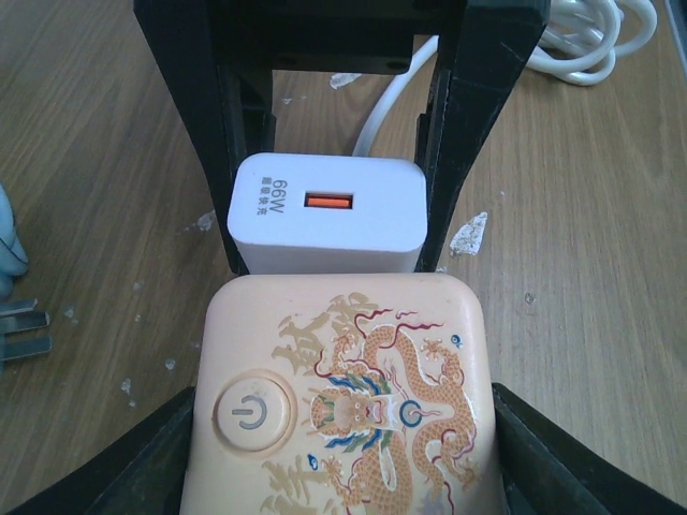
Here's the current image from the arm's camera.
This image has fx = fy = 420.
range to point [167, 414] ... 7.6 centimetres.
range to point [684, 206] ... 21.9 centimetres.
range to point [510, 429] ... 7.3 centimetres.
